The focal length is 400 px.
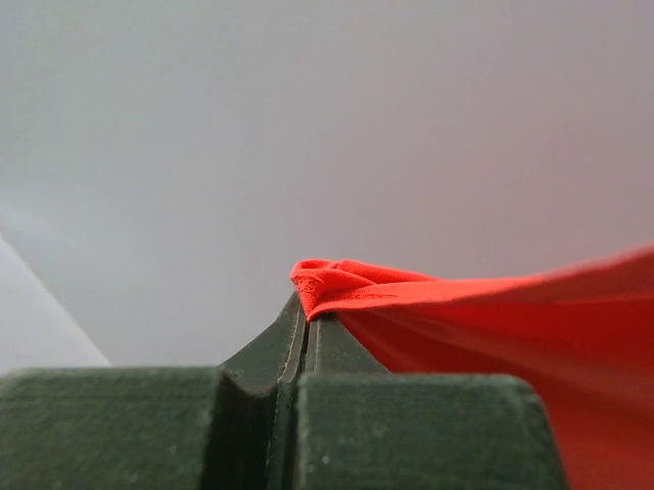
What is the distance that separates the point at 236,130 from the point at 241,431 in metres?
0.492

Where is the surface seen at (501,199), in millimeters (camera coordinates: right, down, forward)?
(215, -63, 501)

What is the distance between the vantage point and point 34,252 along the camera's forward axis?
56.7 cm

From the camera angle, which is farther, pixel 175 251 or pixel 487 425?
pixel 175 251

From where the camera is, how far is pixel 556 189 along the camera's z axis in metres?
0.498

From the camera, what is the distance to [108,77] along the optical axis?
49.0cm

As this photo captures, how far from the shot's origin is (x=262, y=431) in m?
0.052

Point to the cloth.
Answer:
(429, 306)

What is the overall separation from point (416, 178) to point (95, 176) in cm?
42.1

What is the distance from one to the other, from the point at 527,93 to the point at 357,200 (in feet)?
0.787

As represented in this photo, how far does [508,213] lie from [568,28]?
0.740 feet

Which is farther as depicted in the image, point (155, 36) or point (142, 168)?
point (142, 168)

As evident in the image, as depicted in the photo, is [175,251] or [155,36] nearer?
[155,36]

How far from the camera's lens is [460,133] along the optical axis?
0.482 meters

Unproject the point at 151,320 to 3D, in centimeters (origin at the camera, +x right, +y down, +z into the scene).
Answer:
(-25.9, 10.2, 58.0)

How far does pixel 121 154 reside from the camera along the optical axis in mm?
517

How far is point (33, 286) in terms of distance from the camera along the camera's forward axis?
59.0 cm

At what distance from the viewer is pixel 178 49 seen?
0.475 m
